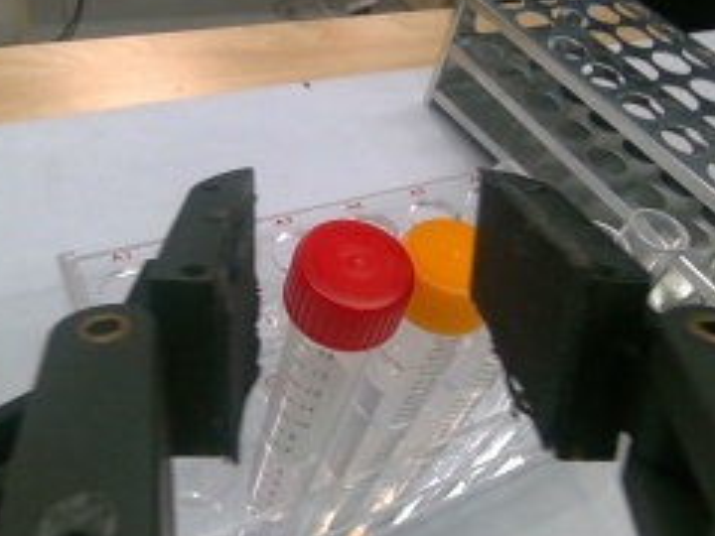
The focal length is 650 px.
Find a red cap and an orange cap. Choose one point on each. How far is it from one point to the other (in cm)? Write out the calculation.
Red cap: pixel (350, 272), depth ≈ 10.5 cm
Orange cap: pixel (439, 239), depth ≈ 12.2 cm
Difference across the image ≈ 1.9 cm
Depth difference = 12.2 - 10.5 = 1.7 cm
Total distance = sqrt(difference across the image^2 + depth difference^2) = sqrt(1.9^2 + 1.7^2) = 2.5 cm
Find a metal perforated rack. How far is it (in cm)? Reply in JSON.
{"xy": [597, 99], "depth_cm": 27.2}
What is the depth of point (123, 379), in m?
0.064
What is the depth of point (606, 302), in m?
0.072
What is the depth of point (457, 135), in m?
0.360
